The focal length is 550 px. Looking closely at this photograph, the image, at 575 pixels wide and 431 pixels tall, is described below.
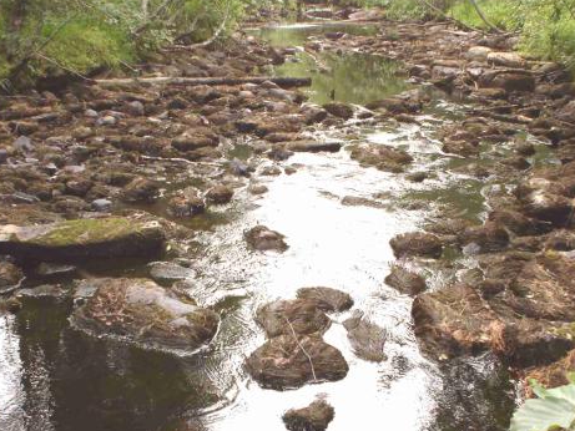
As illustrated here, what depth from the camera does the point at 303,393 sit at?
4.07 m

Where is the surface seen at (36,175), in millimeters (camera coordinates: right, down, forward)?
(-3536, -573, 7750)

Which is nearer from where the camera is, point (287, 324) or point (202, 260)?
point (287, 324)

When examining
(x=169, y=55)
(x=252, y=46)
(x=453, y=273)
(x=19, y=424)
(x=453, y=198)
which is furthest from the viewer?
(x=252, y=46)

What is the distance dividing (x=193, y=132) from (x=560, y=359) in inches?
302

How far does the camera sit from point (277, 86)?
1502 centimetres

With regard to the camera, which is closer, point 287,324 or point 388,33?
point 287,324

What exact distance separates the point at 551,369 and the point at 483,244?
2439 millimetres

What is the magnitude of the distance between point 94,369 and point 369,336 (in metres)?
2.21

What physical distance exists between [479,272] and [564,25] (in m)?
11.5

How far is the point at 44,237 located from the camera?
5592 millimetres

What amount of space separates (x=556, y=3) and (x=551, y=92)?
8.75ft

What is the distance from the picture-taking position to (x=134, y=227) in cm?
588

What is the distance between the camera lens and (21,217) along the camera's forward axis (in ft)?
20.1

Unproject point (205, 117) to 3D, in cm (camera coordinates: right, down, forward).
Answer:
(-177, -211, 1182)

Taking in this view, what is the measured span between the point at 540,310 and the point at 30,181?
21.1 ft

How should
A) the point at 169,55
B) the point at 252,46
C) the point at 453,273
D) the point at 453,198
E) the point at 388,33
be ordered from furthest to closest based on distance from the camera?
the point at 388,33, the point at 252,46, the point at 169,55, the point at 453,198, the point at 453,273

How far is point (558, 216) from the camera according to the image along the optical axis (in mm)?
6792

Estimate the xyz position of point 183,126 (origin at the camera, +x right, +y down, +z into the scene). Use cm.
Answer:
(-206, -178, 1095)

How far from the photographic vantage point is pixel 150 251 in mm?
5989

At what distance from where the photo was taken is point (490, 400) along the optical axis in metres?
3.98

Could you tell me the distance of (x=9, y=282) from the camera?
17.2 ft

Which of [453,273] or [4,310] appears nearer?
[4,310]
